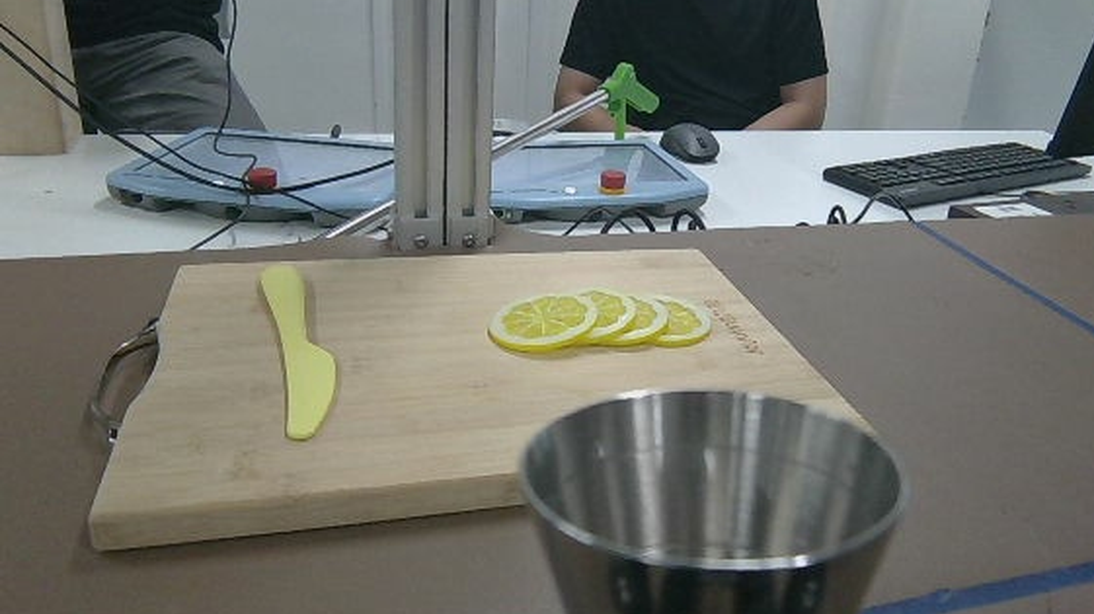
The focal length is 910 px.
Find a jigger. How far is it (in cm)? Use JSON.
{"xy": [716, 523], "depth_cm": 14.5}
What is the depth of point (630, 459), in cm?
14.2
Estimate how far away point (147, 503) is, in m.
0.337
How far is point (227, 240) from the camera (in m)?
0.879
